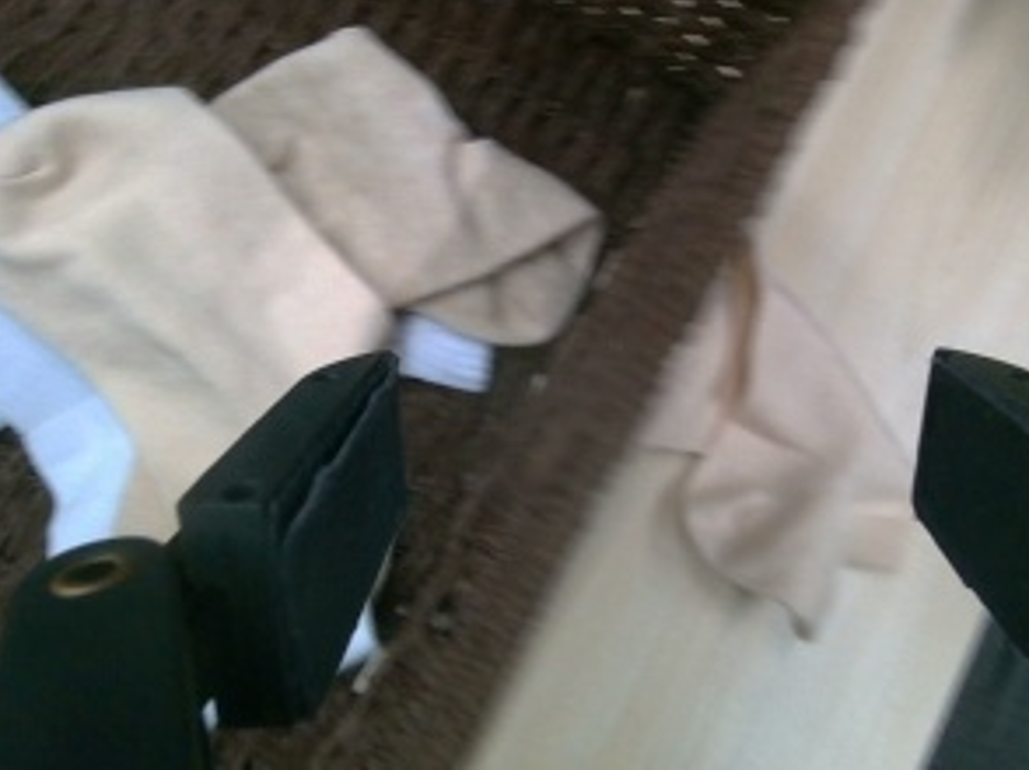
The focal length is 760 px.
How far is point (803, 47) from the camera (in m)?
0.171
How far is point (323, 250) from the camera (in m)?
0.217
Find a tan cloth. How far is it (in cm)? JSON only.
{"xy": [467, 236], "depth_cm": 22.8}
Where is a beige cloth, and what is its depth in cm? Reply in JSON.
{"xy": [796, 509], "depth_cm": 27.0}
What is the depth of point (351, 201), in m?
0.231
